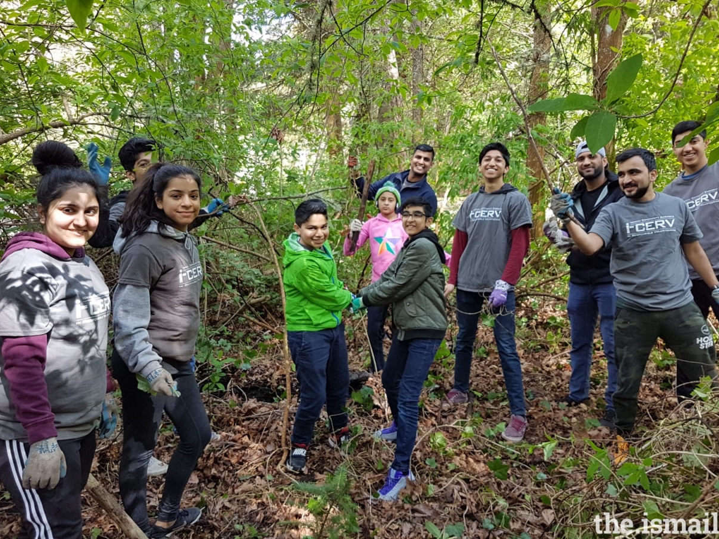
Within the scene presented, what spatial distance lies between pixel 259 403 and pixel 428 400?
1549mm

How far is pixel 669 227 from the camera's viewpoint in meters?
3.00

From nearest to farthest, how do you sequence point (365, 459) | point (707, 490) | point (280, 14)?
point (707, 490), point (365, 459), point (280, 14)

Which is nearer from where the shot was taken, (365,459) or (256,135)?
(365,459)

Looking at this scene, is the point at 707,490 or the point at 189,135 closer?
the point at 707,490

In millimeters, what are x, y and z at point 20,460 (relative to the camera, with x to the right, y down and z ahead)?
(-1276, 721, 1718)

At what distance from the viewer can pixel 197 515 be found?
2689 mm

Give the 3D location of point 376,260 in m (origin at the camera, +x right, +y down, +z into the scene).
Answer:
(0.17, -0.09, 4.47)

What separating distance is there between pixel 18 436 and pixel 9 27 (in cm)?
349

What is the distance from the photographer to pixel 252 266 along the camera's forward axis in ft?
18.9

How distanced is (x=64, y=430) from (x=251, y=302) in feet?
11.5

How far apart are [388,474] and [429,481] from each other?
0.32 m

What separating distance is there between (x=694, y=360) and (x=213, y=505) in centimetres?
331

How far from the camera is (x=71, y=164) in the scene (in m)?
2.27

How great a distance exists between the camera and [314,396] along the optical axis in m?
3.13

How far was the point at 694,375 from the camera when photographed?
9.86ft

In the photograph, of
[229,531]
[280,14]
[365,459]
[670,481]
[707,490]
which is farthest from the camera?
[280,14]

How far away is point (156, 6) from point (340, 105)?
2.15 m

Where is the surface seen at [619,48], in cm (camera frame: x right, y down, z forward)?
(332, -283, 568)

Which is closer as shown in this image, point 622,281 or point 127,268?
point 127,268

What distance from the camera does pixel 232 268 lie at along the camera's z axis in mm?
5067

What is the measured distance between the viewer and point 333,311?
325 centimetres

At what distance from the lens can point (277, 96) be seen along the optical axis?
568cm
